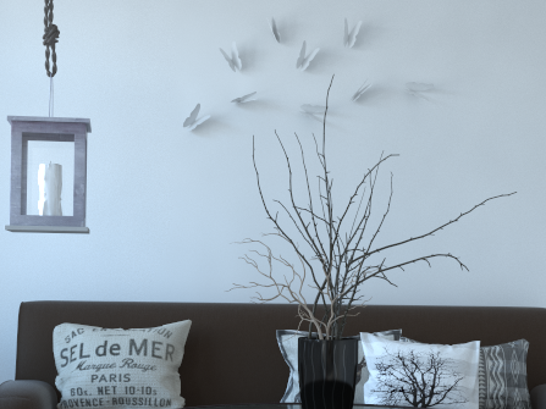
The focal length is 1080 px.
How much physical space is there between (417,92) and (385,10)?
0.36 meters

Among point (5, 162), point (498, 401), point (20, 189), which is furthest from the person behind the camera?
point (5, 162)

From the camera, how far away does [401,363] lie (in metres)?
3.91

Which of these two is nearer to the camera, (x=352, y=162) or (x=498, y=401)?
(x=498, y=401)

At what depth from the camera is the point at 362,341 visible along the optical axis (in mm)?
3981

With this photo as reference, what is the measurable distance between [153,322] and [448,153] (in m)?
1.43

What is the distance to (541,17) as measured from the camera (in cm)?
462

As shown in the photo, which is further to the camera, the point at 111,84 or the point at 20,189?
the point at 111,84

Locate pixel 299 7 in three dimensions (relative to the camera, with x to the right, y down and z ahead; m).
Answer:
(0.11, -0.81, 4.53)

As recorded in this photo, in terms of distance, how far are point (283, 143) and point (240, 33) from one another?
49 centimetres

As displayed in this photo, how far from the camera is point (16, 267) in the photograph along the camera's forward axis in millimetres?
4360

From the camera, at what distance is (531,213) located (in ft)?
15.0

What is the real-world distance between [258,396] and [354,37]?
1.52 m

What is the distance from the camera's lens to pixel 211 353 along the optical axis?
4.13 meters

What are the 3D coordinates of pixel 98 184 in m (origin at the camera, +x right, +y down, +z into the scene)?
(-0.71, -0.08, 4.41)

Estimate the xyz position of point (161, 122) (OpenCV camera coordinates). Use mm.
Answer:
(-454, -333, 4448)

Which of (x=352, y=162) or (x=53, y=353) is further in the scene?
(x=352, y=162)

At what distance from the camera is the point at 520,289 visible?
179 inches

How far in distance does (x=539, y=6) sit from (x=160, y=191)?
5.81 ft

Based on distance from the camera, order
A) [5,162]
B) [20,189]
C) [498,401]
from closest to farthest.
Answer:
[20,189] < [498,401] < [5,162]

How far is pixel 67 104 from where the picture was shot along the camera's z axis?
14.5 feet

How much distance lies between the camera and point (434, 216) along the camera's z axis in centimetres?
452

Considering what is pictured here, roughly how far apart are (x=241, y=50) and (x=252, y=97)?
20 cm
